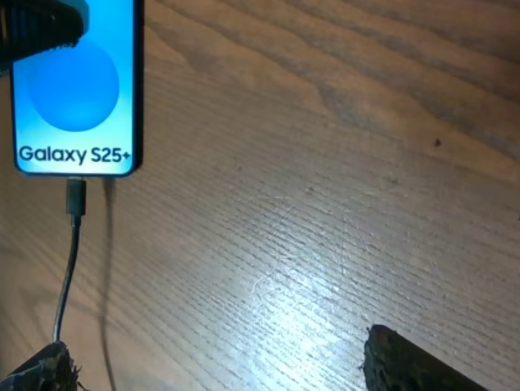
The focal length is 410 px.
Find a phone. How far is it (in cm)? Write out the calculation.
Pixel: (76, 84)
Opposite edges: (13, 87), (142, 87)
Apparent size = 142 - 13 = 129 px
Actual size ≈ 8.3 cm
Distance = focal length · actual size / apparent size = 410 · 8.3 / 129 = 26.4 cm
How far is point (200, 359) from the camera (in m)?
0.249
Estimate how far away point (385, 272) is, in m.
0.188
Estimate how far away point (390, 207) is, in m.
0.183
